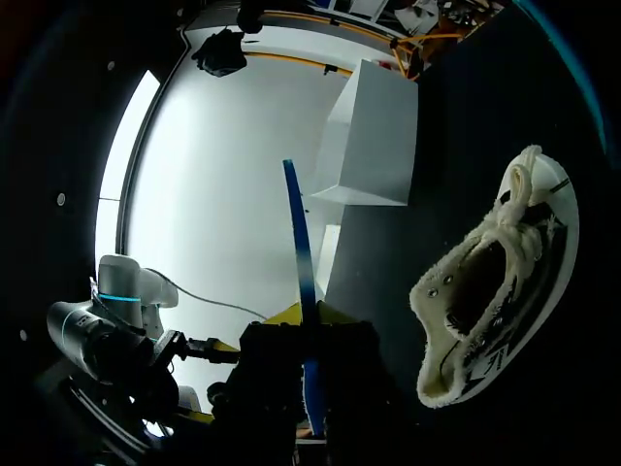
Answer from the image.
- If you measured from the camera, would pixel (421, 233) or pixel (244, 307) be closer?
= pixel (421, 233)
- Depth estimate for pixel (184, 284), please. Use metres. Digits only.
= 1.49
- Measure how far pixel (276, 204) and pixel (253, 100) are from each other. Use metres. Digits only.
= 0.96
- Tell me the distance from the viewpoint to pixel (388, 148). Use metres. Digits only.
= 0.33
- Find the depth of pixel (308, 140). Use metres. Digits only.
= 1.55
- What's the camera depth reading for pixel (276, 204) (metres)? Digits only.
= 1.56
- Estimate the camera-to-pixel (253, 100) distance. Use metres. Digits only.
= 1.47
